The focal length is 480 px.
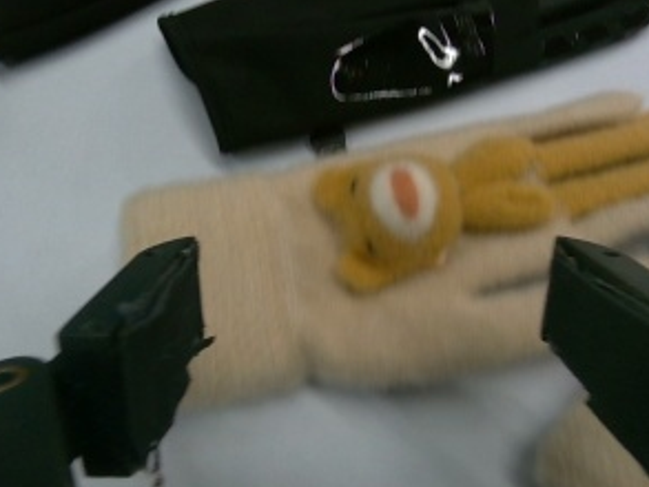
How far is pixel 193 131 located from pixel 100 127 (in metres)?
0.041

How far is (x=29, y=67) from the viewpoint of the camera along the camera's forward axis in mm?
224

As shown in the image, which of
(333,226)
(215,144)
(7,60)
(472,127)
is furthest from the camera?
(7,60)

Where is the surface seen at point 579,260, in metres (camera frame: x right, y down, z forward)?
(0.044, 0.003, 0.083)

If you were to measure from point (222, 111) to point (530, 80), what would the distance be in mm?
128

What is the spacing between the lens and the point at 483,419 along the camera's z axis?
0.451ft

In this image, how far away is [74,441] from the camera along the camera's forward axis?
0.222 ft

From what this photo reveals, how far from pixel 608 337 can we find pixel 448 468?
7.6 cm

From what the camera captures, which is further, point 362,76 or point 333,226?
point 362,76

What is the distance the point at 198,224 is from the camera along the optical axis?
0.501 feet

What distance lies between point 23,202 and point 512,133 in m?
0.186

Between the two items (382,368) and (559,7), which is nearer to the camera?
(382,368)

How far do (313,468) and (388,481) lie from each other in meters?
0.021

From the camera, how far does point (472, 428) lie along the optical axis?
0.136 meters

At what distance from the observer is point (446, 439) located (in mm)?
136

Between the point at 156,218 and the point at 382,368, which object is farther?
the point at 156,218

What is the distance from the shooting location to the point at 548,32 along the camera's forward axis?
0.641ft

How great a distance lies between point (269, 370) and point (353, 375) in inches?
0.91

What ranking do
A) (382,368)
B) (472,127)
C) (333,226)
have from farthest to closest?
(472,127) → (333,226) → (382,368)

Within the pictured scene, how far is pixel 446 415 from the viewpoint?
139 mm

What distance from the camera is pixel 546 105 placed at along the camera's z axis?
193 mm

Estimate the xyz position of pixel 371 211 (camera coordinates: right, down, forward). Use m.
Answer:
(0.013, -0.009, 0.136)

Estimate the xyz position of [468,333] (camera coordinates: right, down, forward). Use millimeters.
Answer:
(39, 24, 129)
